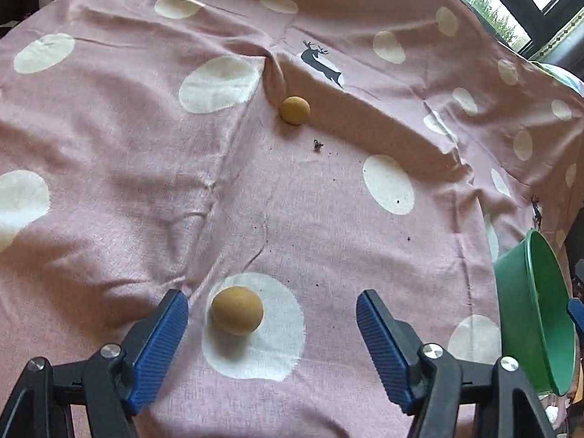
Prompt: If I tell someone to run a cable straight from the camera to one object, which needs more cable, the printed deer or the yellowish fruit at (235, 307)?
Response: the printed deer

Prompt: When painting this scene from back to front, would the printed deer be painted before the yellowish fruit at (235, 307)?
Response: yes

